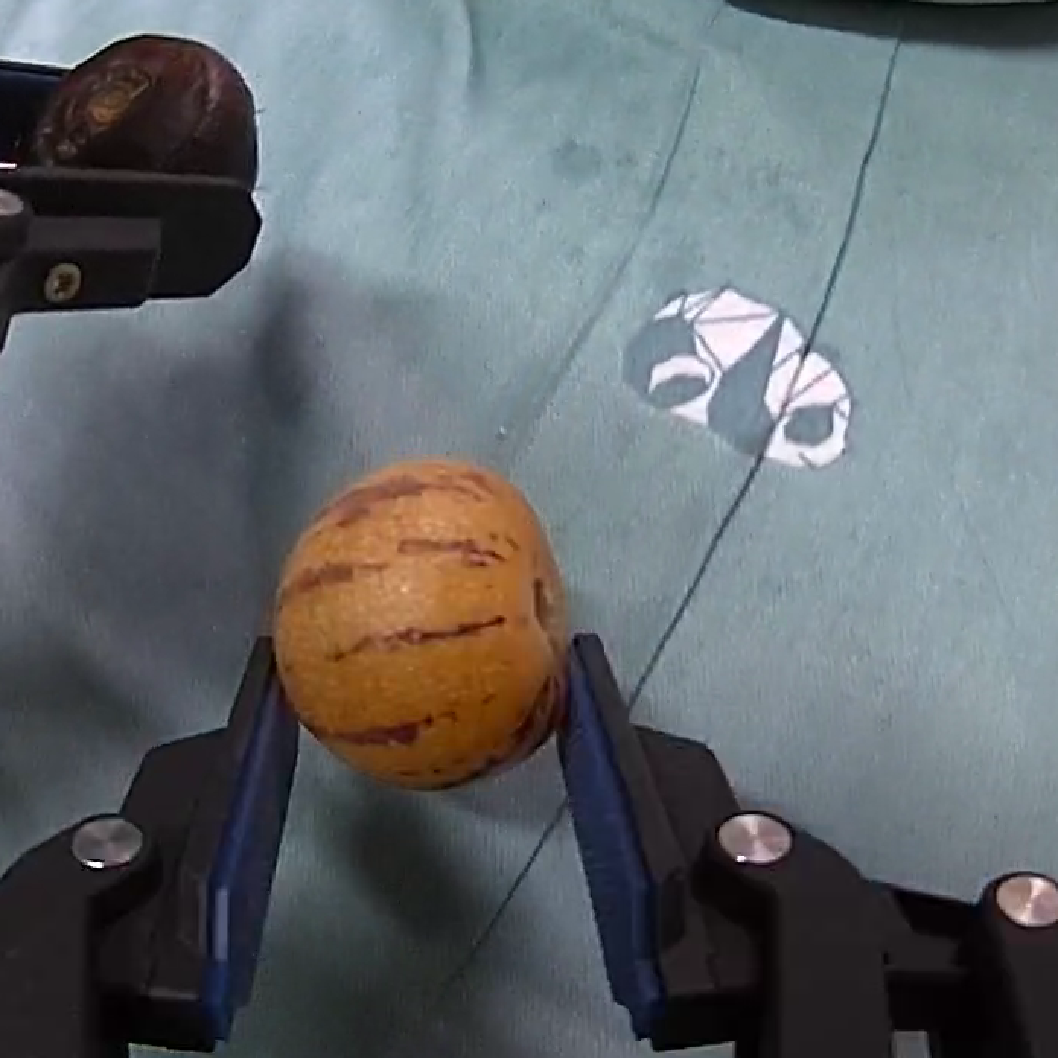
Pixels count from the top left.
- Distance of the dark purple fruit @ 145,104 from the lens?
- 0.131 metres
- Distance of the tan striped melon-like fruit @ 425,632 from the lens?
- 0.094 metres
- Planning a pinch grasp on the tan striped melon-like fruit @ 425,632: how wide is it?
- 0.033 metres
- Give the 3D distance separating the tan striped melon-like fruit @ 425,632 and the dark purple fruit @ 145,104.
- 0.090 metres
